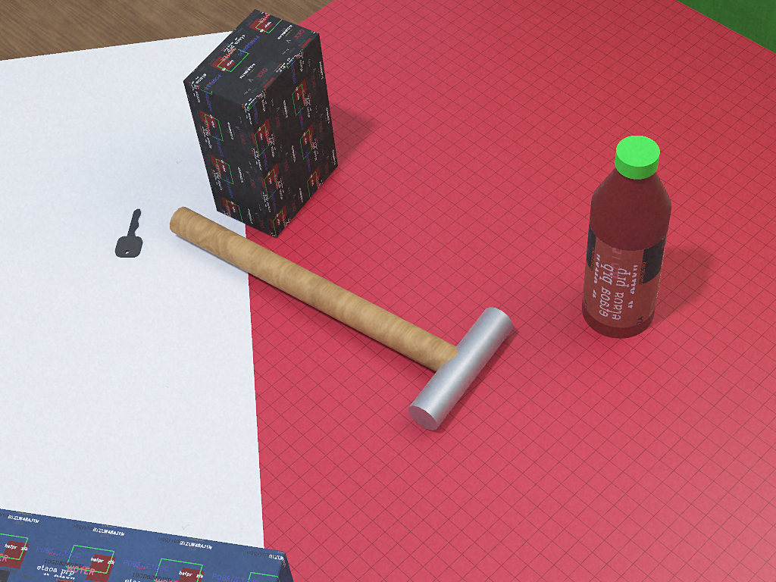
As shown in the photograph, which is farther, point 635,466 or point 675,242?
point 675,242

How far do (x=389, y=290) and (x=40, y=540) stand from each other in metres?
0.396

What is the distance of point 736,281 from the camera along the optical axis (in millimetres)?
1047

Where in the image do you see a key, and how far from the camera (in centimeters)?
(130, 239), 111.4 centimeters

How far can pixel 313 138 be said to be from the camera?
43.06 inches

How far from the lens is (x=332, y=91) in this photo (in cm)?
121.8

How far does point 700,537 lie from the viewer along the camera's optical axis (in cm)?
91.0

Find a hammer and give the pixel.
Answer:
[362, 316]

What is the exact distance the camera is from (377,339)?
1.020m

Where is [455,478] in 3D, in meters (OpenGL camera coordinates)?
(0.051, -0.140, -0.953)

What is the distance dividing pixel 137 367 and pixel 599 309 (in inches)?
14.72

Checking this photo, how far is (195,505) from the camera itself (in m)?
0.952

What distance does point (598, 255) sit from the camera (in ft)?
3.137

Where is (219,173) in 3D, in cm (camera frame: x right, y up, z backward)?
(-14.3, 9.9, -108.2)

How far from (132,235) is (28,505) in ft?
0.874

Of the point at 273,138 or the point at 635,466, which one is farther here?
the point at 273,138

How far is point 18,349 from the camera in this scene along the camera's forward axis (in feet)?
3.452

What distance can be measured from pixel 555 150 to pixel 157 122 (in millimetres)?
376

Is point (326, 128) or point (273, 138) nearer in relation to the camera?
point (273, 138)
